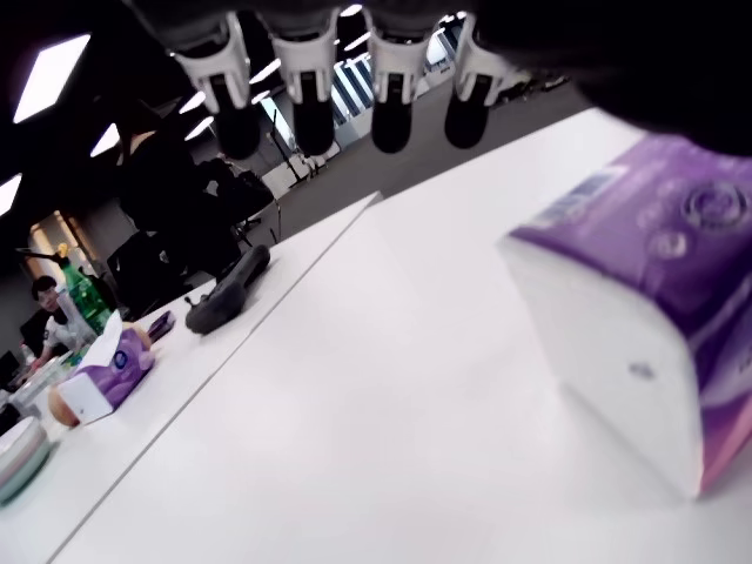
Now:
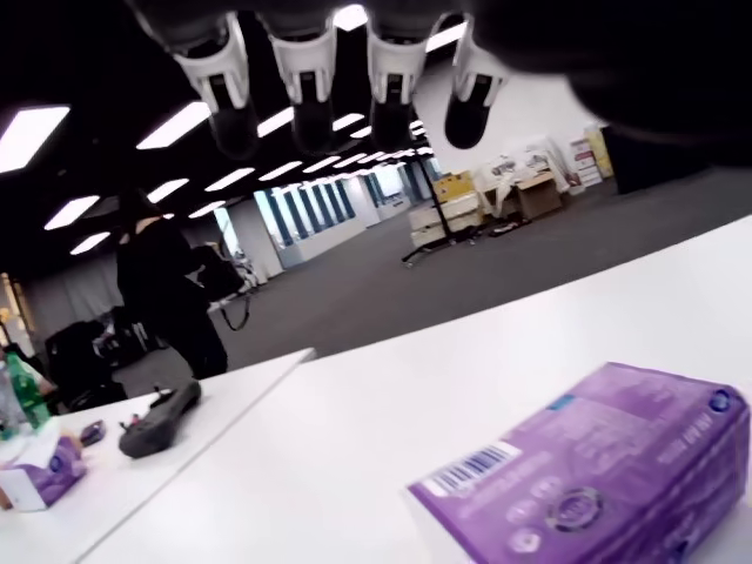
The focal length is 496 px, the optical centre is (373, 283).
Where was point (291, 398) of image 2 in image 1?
[363, 237]
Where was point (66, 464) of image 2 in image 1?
[132, 358]
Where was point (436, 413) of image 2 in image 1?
[518, 215]
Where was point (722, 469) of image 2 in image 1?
out of view
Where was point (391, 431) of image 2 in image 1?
[473, 239]
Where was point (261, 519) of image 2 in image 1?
[341, 351]
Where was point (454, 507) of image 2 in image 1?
[568, 230]
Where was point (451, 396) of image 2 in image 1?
[531, 198]
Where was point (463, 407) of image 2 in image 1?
[545, 205]
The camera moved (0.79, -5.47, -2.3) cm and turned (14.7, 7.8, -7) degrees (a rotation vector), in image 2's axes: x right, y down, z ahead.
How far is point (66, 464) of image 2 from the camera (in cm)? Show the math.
Match in image 1: (132, 358)
Lens distortion: too large to triangulate
Depth ≈ 52.9 cm
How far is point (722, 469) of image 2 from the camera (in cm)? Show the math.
Match in image 1: out of view, so can't triangulate
Depth ≈ 12.9 cm
